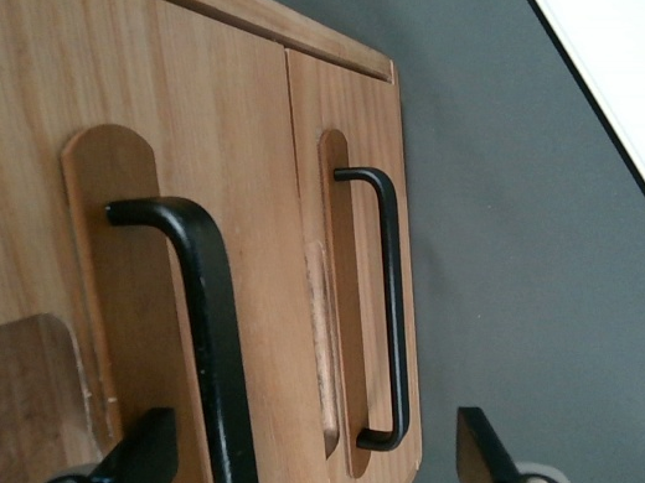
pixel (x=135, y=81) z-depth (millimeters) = 150
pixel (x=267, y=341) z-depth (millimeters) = 211
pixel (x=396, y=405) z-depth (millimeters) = 270
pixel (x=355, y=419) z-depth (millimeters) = 285
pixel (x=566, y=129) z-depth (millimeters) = 324
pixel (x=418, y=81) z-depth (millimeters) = 367
